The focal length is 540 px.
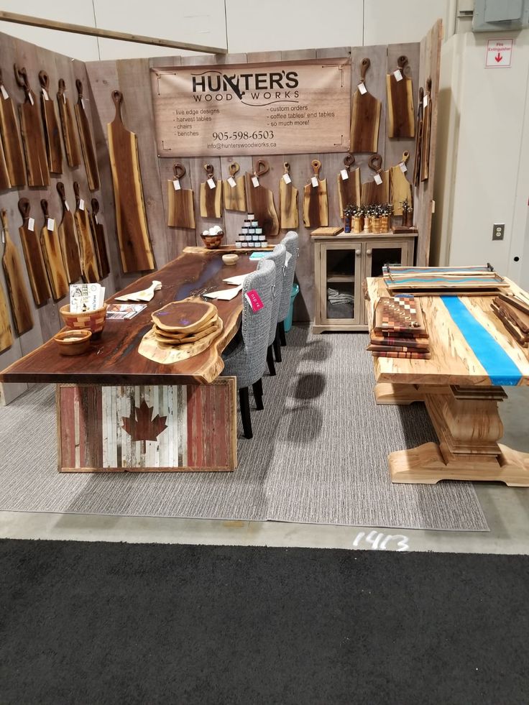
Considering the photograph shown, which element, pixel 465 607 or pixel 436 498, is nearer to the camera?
pixel 465 607

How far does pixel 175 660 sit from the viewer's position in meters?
1.55

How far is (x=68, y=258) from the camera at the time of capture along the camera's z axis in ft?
12.6

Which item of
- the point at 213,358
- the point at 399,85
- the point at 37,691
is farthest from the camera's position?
the point at 399,85

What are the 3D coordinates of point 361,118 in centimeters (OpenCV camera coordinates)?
(72, -174, 403)

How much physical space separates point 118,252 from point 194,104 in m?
1.34

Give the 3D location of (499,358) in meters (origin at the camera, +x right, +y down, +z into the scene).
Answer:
(0.78, 0.02, 1.79)

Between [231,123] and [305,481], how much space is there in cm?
298

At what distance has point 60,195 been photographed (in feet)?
12.3

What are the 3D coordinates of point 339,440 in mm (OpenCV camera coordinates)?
(371, 437, 2678)

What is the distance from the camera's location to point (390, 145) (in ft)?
13.4

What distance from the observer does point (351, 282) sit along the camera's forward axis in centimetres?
414

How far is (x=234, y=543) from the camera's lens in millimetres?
2008

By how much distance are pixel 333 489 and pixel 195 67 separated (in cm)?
334

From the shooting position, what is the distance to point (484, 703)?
4.55 feet

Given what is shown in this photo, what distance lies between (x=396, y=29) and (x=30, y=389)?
376 centimetres

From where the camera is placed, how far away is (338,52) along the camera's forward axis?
3908 millimetres

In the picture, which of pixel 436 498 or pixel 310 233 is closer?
pixel 436 498

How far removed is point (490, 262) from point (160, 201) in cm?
258

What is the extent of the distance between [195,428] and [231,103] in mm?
2789

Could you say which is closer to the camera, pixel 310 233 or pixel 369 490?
pixel 369 490

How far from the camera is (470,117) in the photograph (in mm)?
3244

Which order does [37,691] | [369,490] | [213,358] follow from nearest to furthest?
[37,691] < [213,358] < [369,490]
